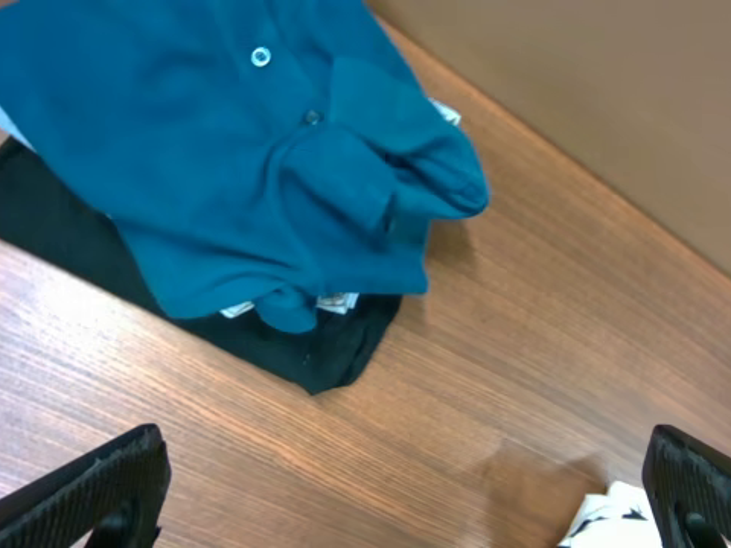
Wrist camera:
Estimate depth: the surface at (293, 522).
Approximately 36.3 centimeters.
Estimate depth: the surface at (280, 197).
Approximately 29.0 centimeters.
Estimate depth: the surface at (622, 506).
Approximately 41.0 centimeters.
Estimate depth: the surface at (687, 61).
Approximately 34.0 centimeters.
